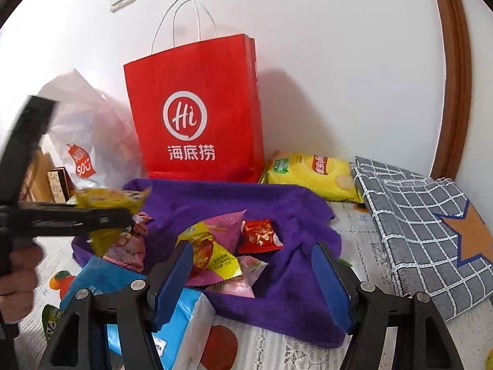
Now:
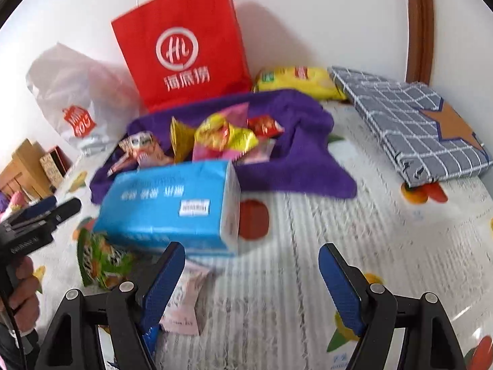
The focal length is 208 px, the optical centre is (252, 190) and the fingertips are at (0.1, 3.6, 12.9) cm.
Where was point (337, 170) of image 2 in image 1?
[328, 317]
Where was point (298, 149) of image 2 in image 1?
[289, 287]
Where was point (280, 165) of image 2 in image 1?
[262, 306]
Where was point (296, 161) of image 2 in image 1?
[282, 305]
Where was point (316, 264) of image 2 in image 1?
out of view
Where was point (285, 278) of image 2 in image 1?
out of view
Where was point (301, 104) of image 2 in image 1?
[310, 218]
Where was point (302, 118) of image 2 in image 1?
[305, 242]
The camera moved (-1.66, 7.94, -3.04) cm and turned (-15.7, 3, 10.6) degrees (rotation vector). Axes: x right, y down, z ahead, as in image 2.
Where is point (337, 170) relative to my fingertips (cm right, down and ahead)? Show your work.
In image 1: (328, 317)
Lens distortion: too large to triangulate
Depth by eye ~ 21.6 cm
Right of the camera ~ 9.5 cm
Down from the camera ~ -2.3 cm
From the fingertips = (right, down, depth) - fingertips = (9.5, -2.3, 21.6) - (0.1, 3.6, 12.9) = (9.4, -5.9, 8.7) cm
Is that point where the fingertips would close? no
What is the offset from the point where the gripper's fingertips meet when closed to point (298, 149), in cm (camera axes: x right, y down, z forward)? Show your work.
In image 1: (289, 287)
Lens distortion: too large to triangulate
Depth by eye ~ 22.7 cm
Right of the camera ~ 5.2 cm
Down from the camera ~ -4.6 cm
From the fingertips = (right, down, depth) - fingertips = (5.2, -4.6, 22.7) - (0.1, 3.6, 12.9) = (5.1, -8.2, 9.8) cm
Is that point where the fingertips would close? no
